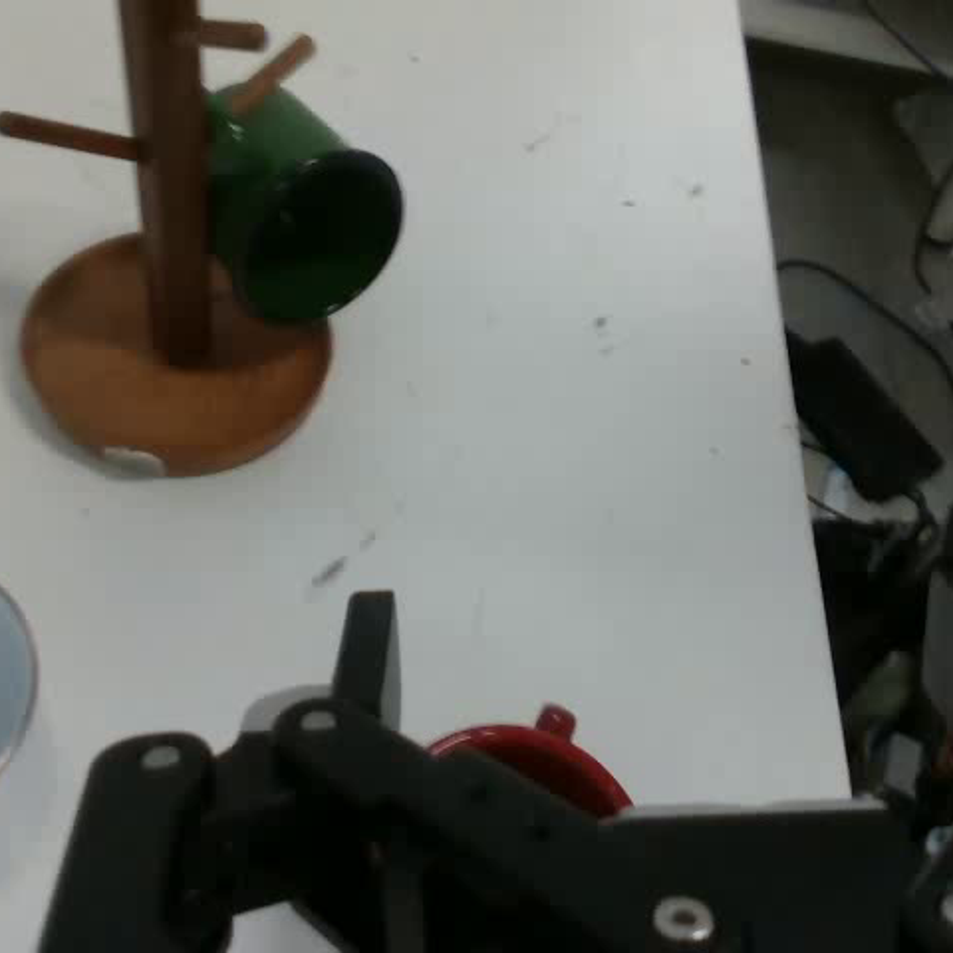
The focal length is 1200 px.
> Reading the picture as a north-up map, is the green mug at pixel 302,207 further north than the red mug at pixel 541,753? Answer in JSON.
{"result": "yes"}
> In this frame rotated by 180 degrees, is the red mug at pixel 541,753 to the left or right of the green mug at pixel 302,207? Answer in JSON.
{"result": "left"}
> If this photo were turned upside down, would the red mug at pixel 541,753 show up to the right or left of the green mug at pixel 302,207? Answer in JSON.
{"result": "left"}
